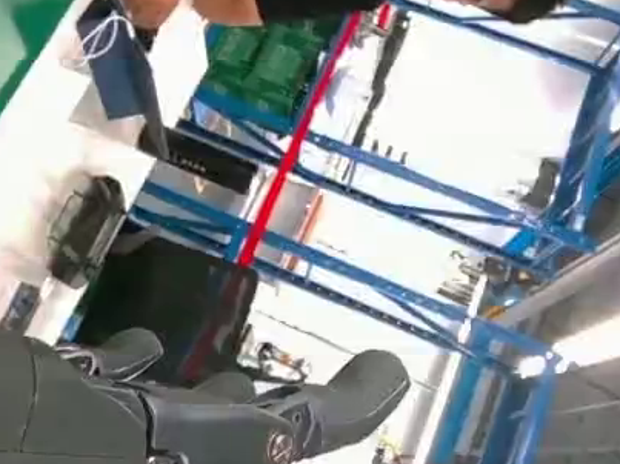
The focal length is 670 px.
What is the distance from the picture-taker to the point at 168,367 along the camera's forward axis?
2.195 meters

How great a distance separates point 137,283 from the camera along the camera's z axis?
2.110m

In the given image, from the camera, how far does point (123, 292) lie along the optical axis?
210.2 centimetres

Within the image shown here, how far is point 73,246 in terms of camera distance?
104.7cm

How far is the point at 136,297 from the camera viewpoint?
2115mm

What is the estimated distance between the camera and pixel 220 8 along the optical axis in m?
1.225

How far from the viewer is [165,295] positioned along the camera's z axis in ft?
7.034
